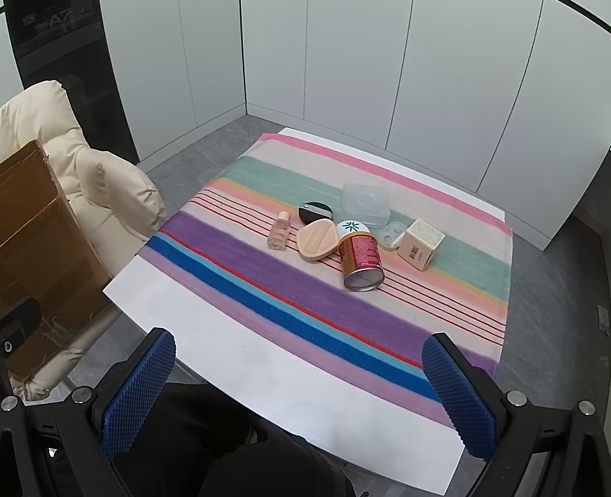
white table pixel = (257, 372)
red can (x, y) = (360, 259)
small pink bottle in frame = true
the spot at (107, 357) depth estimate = 30.4 inches
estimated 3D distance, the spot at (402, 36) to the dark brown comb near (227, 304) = dark brown comb not found
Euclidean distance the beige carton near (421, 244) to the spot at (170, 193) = 44.9 inches
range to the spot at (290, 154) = 23.8 inches
